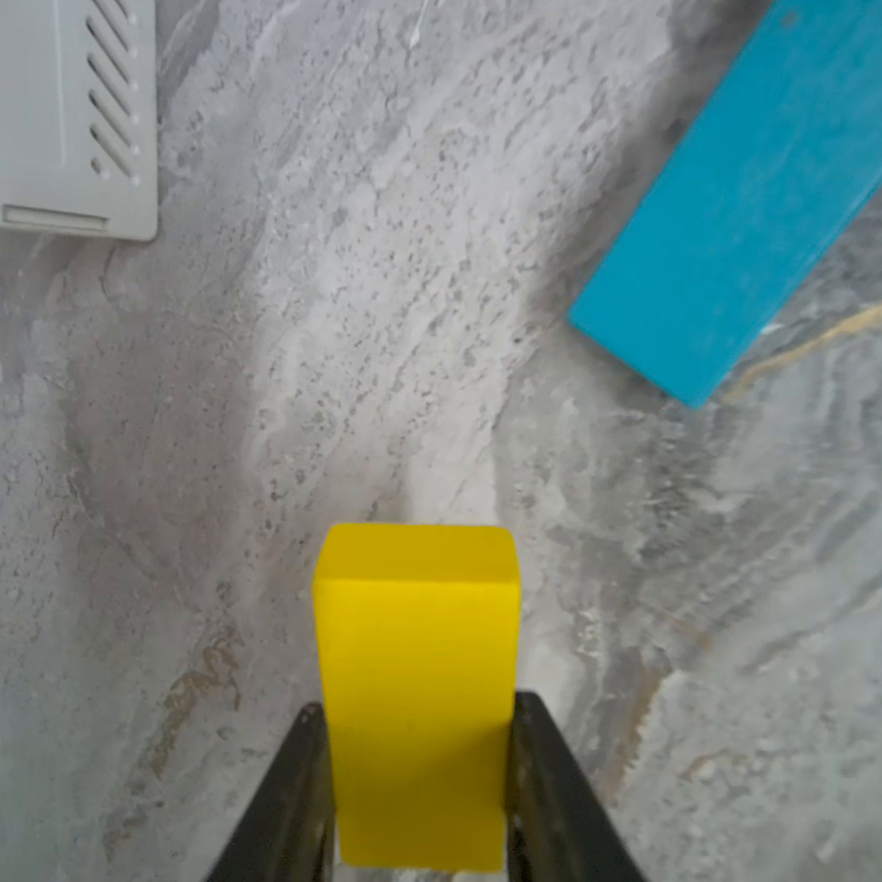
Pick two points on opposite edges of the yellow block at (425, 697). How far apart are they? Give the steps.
Actual size ≈ 2.9 cm
Edge pixels: (324, 694), (513, 700)
Apparent size = √((513 - 324)² + (700 - 694)²) = 189 px
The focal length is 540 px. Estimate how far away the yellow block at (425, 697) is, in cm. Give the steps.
Distance from the camera = focal length × actual size / apparent size = 540 × 2.9 / 189 = 8.3 cm
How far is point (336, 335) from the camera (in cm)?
13.1
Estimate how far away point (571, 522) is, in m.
0.12
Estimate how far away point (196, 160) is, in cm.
13.2
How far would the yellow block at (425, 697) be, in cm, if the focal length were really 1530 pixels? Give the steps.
Distance from the camera = focal length × actual size / apparent size = 1530 × 2.9 / 189 = 23.5 cm
